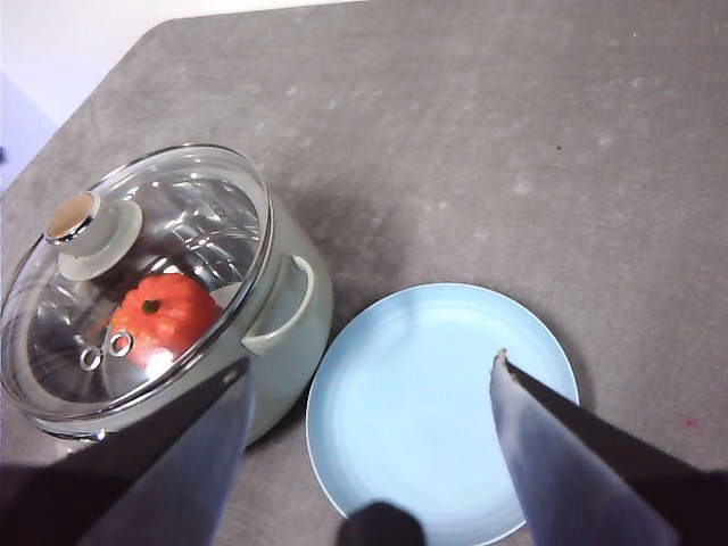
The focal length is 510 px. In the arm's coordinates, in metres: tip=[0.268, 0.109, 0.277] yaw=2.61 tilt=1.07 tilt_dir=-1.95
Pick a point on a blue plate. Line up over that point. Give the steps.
Blue plate: at (437, 397)
Spot straight below the gripper: below the picture
Gap right in the picture ≈ -0.016 m
Gap up in the picture ≈ 0.109 m
Picture right, in the arm's axes = (cos(yaw), sin(yaw)) = (cos(2.61), sin(2.61)) = (-0.862, 0.507)
Picture up, in the arm's axes = (-sin(yaw), cos(yaw)) = (-0.507, -0.862)
Move = gap right × picture right + gap up × picture up = -0.016 × (-0.862, 0.507) + 0.109 × (-0.507, -0.862) = (-0.041, -0.102) m
Goal = tip + move = (0.268, 0.109) + (-0.041, -0.102) = (0.227, 0.007) m
Length of the move = √((-0.041)² + (-0.102)²) = 0.110 m
Lined up before moving (within 0.02 m)? 0.110 ≥ 0.02, so no
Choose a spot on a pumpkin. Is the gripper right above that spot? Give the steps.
Pumpkin: at (164, 314)
Spot straight below the gripper: below the picture
Gap right in the picture ≈ -0.210 m
Gap up in the picture ≈ 0.158 m
Picture right, in the arm's axes = (cos(yaw), sin(yaw)) = (cos(2.61), sin(2.61)) = (-0.862, 0.507)
Picture up, in the arm's axes = (-sin(yaw), cos(yaw)) = (-0.507, -0.862)
Move = gap right × picture right + gap up × picture up = -0.210 × (-0.862, 0.507) + 0.158 × (-0.507, -0.862) = (0.101, -0.243) m
Goal = tip + move = (0.268, 0.109) + (0.101, -0.243) = (0.369, -0.134) m
Length of the move = √(0.101² + (-0.243)²) = 0.263 m
Lined up (within 0.02 m)? 0.263 ≥ 0.02, so no
